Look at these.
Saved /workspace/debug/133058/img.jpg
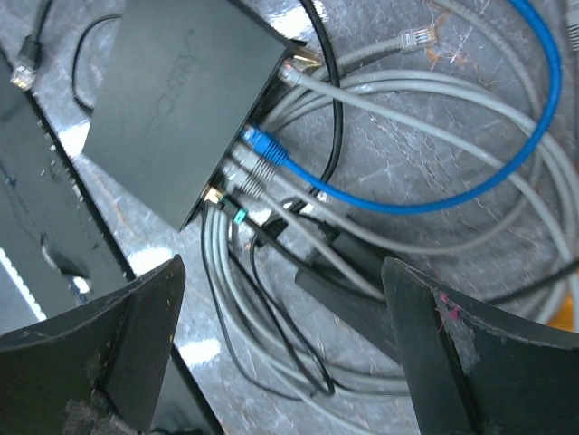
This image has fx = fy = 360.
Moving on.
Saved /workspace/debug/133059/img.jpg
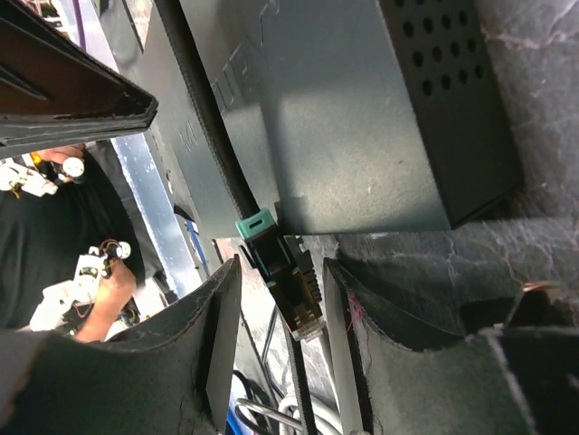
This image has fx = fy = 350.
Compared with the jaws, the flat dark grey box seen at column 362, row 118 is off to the right.
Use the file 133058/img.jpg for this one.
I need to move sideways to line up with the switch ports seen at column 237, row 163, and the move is 3.3 cm to the left.
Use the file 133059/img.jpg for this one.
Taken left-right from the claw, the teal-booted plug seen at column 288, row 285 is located 0.2 cm to the right.
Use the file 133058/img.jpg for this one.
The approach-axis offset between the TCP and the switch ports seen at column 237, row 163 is 11.0 cm.
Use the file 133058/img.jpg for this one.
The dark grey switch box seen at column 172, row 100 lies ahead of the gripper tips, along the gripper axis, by 13.0 cm.
